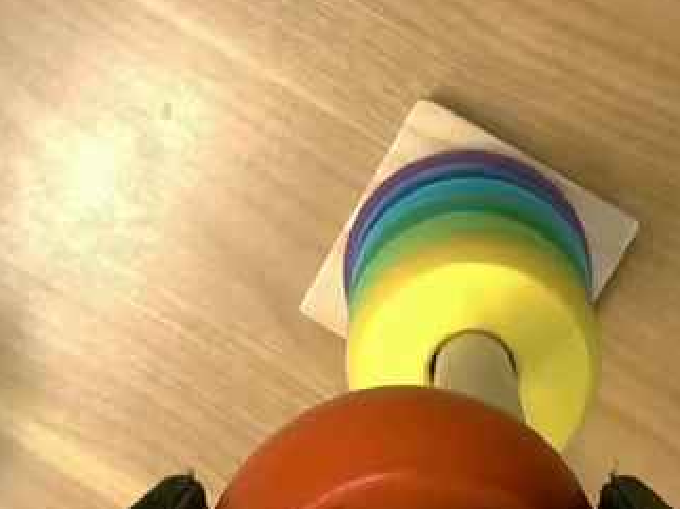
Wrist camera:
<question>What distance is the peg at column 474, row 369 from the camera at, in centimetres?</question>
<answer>about 14.5 centimetres</answer>
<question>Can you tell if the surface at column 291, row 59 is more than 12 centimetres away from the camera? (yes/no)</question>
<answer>yes</answer>
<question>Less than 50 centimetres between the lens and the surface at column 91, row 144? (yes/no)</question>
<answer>yes</answer>
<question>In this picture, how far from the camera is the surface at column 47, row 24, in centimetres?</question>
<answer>about 29.4 centimetres</answer>
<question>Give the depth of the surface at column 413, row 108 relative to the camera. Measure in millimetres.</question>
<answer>about 265 millimetres</answer>
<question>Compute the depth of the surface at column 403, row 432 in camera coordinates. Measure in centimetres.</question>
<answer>about 8.7 centimetres</answer>
